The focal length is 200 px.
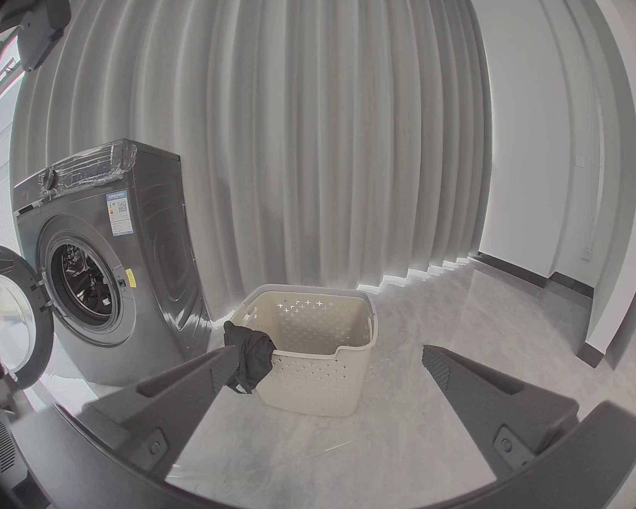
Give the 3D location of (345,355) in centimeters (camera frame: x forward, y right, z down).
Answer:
(41.2, 5.9, 22.3)

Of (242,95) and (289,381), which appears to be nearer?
(289,381)

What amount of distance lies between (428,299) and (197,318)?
1.256 m

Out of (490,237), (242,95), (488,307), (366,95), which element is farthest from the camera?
(490,237)

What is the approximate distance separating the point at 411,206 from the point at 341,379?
1.070m

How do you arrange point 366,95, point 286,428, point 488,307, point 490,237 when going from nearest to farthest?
1. point 286,428
2. point 366,95
3. point 488,307
4. point 490,237

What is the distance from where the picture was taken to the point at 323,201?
3.124ft

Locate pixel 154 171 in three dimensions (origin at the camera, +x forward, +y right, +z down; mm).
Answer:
(490, -510, -250)

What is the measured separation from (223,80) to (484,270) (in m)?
2.231

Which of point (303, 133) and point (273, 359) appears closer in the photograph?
point (273, 359)

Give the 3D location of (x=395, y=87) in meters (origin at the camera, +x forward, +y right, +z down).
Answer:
(0.876, 0.433, -0.957)

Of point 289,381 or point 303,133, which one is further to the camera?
point 303,133

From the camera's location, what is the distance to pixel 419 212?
1.236 m

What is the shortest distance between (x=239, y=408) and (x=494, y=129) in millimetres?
2539

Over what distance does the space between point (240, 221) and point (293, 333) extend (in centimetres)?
54.3

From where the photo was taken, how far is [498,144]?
121.3 centimetres

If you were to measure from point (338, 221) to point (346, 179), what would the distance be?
0.224 metres

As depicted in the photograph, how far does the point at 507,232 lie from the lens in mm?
1331

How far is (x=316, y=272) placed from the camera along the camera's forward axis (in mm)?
1098

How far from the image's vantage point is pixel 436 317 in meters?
0.965

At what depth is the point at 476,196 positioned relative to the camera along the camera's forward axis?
136.6 centimetres

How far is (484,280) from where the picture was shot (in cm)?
127.1

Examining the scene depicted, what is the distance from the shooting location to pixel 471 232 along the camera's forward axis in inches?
58.55
